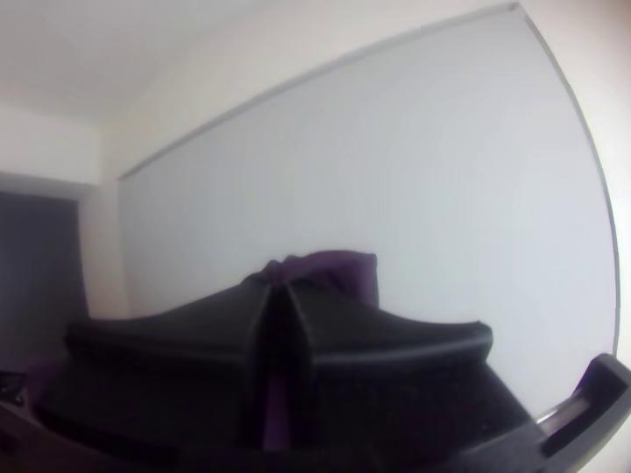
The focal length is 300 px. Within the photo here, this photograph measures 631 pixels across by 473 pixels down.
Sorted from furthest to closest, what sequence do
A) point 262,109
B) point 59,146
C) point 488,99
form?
point 59,146
point 262,109
point 488,99

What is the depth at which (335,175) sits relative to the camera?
0.82m

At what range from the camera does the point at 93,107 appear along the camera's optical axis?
106.9 cm

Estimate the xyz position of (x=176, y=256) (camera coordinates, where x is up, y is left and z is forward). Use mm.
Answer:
(-85, 523, 1059)

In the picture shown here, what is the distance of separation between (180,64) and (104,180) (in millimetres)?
745

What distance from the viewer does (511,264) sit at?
64.8 cm

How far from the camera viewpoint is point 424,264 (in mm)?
736

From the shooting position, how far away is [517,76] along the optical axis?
606 mm

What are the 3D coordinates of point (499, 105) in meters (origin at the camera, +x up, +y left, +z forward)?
(0.325, -0.502, 0.637)

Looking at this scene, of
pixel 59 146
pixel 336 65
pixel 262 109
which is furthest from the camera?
pixel 59 146

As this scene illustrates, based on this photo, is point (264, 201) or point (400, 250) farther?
point (264, 201)

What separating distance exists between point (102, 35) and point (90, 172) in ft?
2.69

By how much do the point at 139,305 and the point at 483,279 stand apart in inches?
51.89

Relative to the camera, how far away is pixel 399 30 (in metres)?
0.72

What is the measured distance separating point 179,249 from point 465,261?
95.8 centimetres

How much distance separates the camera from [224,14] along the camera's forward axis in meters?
0.83

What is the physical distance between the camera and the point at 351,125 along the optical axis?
0.80 metres

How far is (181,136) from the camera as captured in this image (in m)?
1.02

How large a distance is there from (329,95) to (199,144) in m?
0.51

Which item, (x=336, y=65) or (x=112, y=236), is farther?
(x=112, y=236)

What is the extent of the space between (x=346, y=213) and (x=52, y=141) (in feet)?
4.92

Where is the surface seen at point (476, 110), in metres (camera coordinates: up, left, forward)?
(0.313, -0.436, 0.664)
